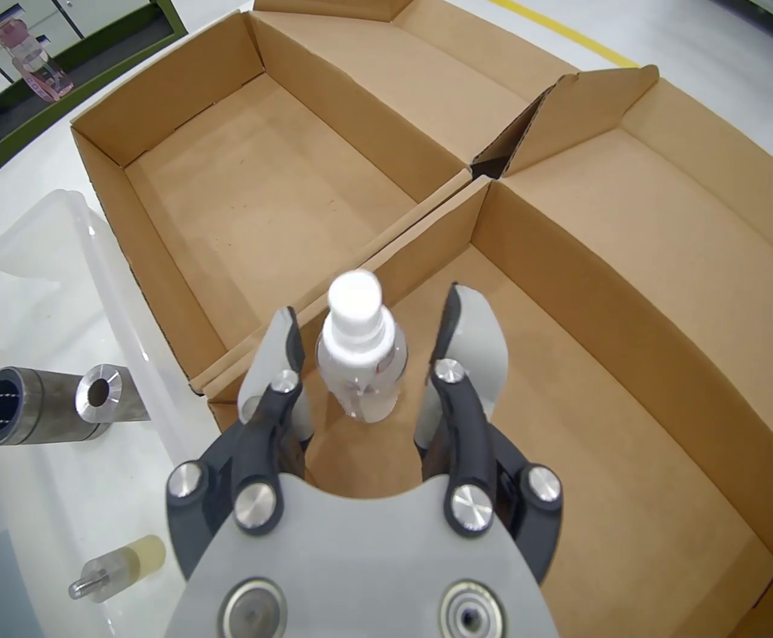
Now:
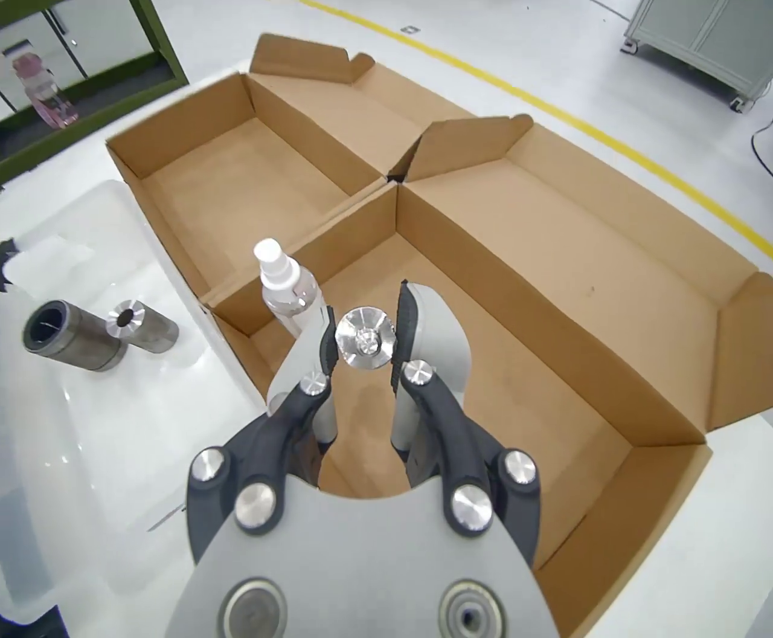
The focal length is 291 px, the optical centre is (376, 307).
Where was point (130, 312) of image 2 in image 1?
[104, 383]
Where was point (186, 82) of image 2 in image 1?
[184, 34]
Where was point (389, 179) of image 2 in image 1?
[474, 171]
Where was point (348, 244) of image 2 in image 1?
[408, 273]
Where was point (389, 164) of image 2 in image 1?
[475, 148]
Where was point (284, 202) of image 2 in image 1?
[307, 197]
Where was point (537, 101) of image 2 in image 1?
[591, 45]
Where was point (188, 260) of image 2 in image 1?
[183, 289]
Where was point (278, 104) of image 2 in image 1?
[294, 53]
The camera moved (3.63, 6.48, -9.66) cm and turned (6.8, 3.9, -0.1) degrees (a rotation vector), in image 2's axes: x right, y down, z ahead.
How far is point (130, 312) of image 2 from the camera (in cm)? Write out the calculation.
In image 1: (104, 383)
Lens distortion: too large to triangulate
Estimated depth ≈ 26.1 cm
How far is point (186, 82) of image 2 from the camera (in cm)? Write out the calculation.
In image 1: (184, 34)
Lens distortion: too large to triangulate
Estimated depth ≈ 84.2 cm
